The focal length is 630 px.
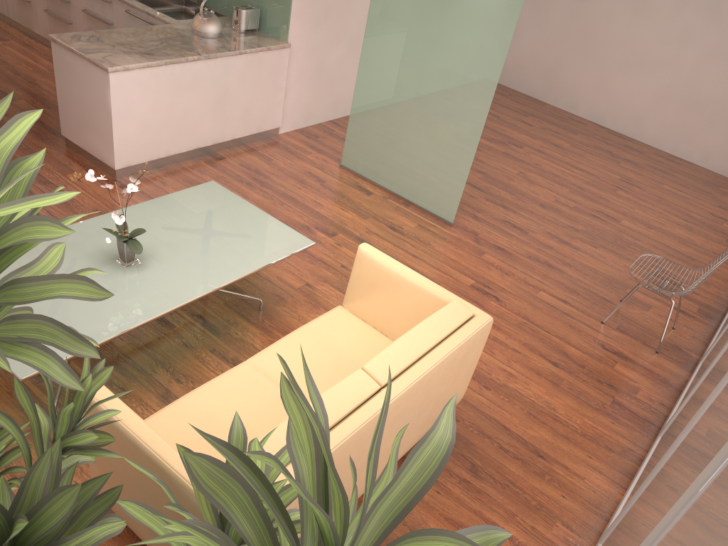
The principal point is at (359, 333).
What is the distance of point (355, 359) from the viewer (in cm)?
333

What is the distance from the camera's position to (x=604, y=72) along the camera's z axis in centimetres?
843

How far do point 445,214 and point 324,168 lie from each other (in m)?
1.28

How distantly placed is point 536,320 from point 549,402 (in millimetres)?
890

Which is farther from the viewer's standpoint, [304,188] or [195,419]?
[304,188]

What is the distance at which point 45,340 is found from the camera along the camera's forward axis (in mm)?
1472

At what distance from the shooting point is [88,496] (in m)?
1.41

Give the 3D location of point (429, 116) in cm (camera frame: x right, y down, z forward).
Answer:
(59, -183, 529)

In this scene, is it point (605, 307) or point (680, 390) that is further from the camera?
point (605, 307)

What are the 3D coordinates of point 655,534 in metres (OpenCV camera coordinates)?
(0.79, 0.53, 1.67)

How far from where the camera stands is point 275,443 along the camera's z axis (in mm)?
2262

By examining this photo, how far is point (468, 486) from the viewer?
3.35m

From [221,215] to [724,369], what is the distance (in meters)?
2.86

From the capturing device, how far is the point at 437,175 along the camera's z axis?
547cm

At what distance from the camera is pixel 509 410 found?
387 cm

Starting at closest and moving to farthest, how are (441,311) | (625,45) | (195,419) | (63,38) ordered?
1. (195,419)
2. (441,311)
3. (63,38)
4. (625,45)

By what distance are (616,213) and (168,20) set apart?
474 cm

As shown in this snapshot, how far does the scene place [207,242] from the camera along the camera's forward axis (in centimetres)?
366

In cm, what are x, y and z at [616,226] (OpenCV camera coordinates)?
(257, -107, 625)

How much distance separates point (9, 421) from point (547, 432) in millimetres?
2962

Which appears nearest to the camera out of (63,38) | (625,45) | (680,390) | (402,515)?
(402,515)

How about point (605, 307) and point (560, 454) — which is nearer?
point (560, 454)

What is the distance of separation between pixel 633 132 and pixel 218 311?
692 centimetres
